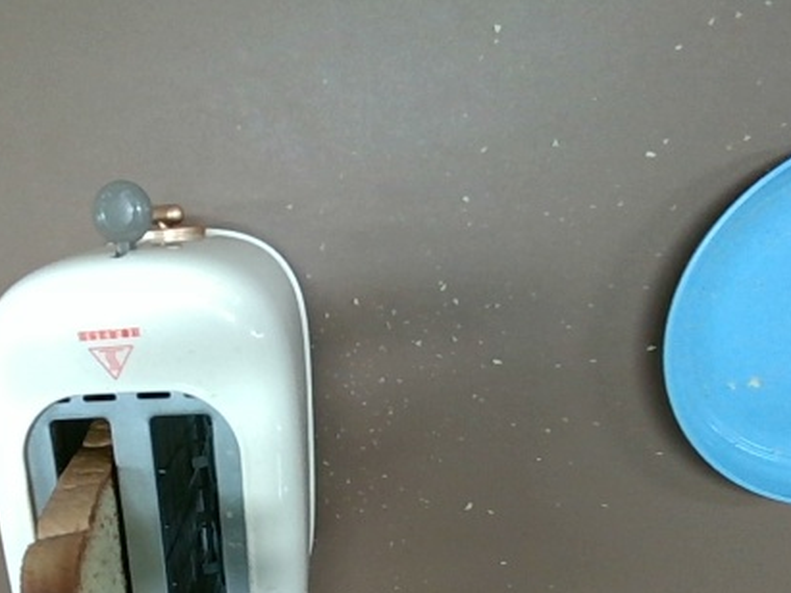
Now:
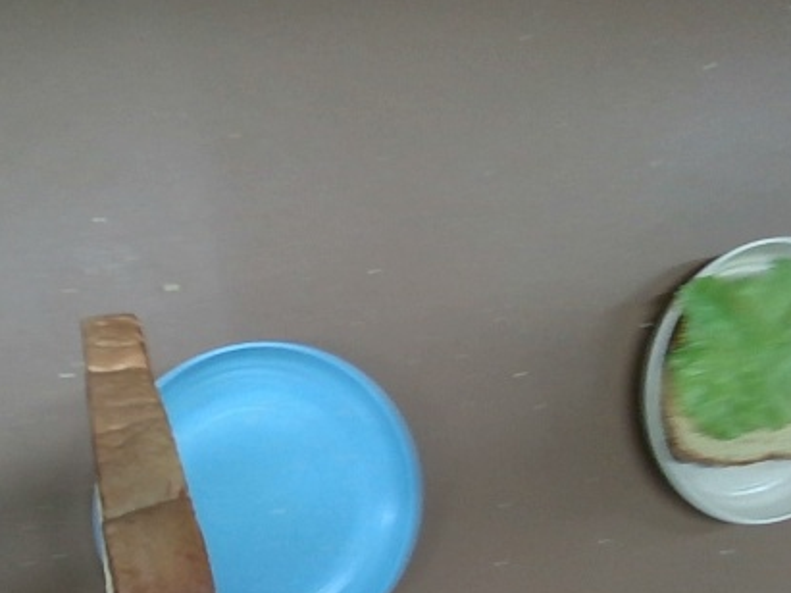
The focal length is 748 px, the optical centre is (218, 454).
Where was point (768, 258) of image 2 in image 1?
out of view
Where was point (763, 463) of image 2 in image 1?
out of view
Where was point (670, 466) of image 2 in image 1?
out of view
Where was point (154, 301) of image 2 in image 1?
[785, 62]
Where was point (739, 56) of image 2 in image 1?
out of view
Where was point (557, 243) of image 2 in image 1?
out of view
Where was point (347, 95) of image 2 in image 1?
out of view
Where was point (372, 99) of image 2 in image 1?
out of view
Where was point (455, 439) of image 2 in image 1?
out of view
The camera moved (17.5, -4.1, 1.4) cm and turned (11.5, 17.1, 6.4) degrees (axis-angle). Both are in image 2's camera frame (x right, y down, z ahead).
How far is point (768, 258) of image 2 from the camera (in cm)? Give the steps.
Same point in image 1: out of view, so can't triangulate
Depth by eye: about 51.2 cm
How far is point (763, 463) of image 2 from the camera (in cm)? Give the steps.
Same point in image 1: out of view, so can't triangulate
Depth by eye: about 53.8 cm
